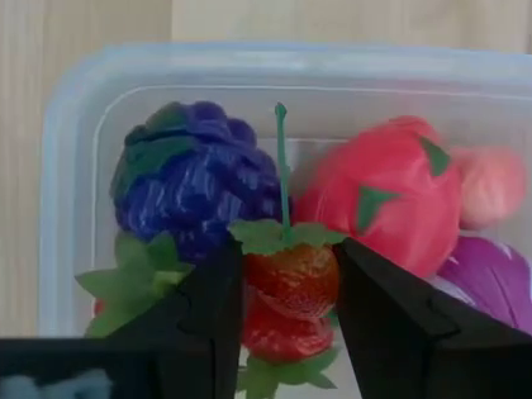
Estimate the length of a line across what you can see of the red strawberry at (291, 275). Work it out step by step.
Real size ≈ 1.7 cm
Opposite edges: (291, 248), (291, 317)
Size in the image = 317 - 248 = 69 px
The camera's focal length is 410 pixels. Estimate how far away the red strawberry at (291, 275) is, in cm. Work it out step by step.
Distance = focal length * real size / size in the image = 410 * 1.7 / 69 = 10.1 cm
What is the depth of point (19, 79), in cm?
15.5
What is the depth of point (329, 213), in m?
0.114
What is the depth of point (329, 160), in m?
0.124
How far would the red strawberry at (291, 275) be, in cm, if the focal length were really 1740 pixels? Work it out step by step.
Distance = focal length * real size / size in the image = 1740 * 1.7 / 69 = 42.9 cm
